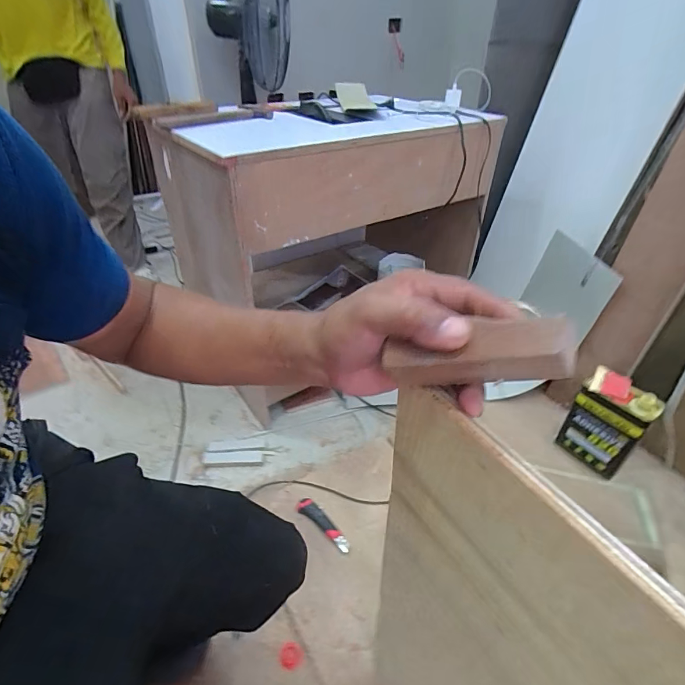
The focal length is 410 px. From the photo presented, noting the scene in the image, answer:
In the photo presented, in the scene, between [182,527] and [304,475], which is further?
[304,475]

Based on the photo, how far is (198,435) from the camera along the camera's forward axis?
4.194ft

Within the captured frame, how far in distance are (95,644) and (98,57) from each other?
1.85 m

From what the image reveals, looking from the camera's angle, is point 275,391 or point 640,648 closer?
point 640,648

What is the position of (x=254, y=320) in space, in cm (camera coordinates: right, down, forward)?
(-7.4, -1.8, 34.6)

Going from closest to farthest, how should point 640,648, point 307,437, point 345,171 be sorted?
1. point 640,648
2. point 345,171
3. point 307,437

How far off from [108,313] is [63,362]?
139.6 cm

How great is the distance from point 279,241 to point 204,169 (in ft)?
0.74

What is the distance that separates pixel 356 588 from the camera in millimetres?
886

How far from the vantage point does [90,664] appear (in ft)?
1.37

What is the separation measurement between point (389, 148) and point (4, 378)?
3.252ft

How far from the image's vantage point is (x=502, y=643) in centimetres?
32.3

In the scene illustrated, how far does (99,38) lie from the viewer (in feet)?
4.95

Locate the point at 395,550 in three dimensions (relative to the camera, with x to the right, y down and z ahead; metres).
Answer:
(0.057, 0.223, 0.440)

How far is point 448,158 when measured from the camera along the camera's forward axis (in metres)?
1.12

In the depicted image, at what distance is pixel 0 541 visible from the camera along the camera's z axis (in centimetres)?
26.9

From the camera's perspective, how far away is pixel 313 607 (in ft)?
2.85

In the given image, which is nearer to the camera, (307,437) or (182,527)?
(182,527)

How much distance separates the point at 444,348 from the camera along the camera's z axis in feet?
0.78

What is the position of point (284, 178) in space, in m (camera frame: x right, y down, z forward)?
(-0.126, -0.355, 0.884)

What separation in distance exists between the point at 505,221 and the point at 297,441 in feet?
3.52

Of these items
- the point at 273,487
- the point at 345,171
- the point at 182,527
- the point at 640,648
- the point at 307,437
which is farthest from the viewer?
the point at 307,437

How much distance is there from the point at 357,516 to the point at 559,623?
2.679 feet
